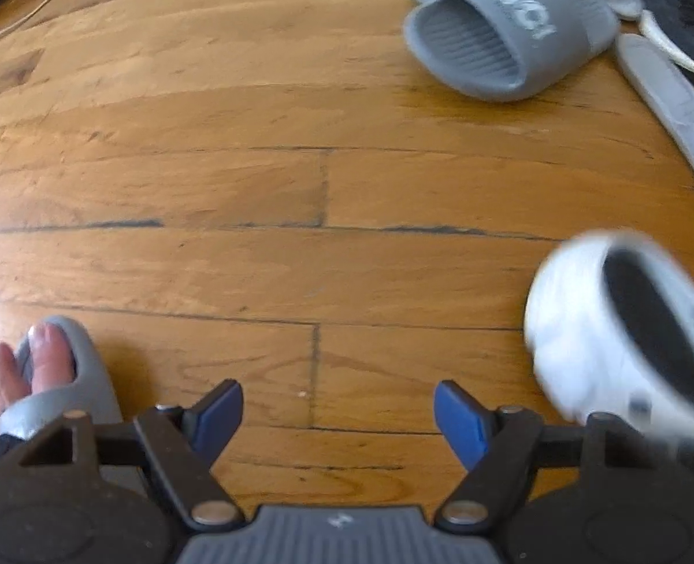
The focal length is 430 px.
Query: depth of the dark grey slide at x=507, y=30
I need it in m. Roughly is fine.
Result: 0.27m.
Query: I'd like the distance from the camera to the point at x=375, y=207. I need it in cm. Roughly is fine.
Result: 30cm.
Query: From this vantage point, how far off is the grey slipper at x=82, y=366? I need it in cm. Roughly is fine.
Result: 23cm.
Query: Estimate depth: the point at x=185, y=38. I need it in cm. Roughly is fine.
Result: 37cm.
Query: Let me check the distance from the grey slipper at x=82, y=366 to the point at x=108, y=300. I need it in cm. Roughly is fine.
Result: 7cm.
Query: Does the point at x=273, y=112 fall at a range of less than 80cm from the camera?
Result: Yep.
